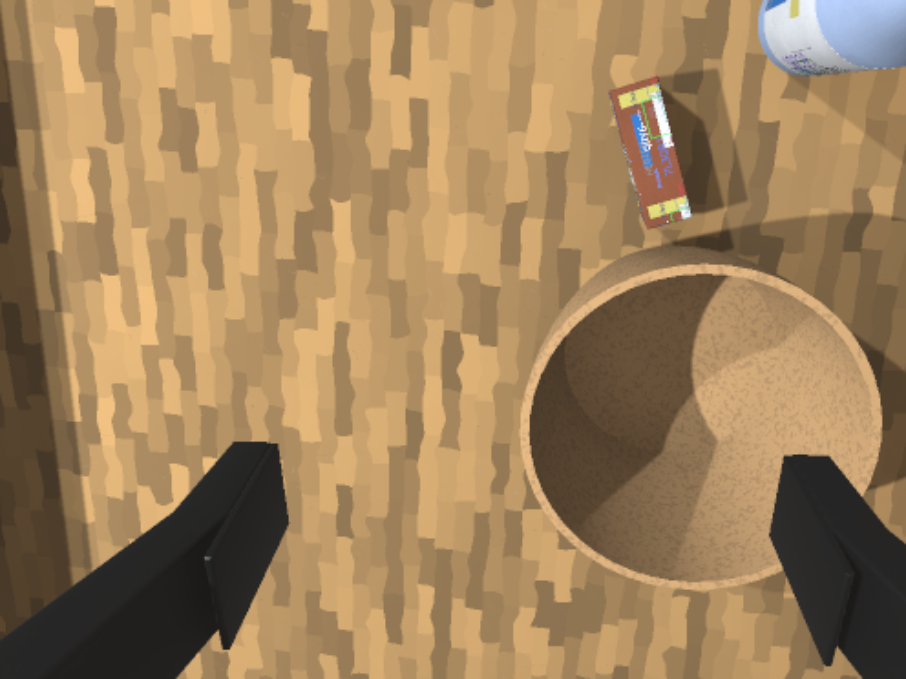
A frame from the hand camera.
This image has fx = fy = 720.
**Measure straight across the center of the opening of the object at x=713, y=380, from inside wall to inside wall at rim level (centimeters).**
16.0

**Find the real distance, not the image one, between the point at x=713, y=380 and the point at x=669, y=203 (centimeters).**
13.0

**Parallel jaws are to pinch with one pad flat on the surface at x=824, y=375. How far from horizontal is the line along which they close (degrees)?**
7

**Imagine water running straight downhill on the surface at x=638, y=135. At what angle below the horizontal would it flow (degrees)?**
0

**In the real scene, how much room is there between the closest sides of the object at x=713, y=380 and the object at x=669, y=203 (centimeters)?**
1.2

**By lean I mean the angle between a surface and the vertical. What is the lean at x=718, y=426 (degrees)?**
89

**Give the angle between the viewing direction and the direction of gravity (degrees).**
22

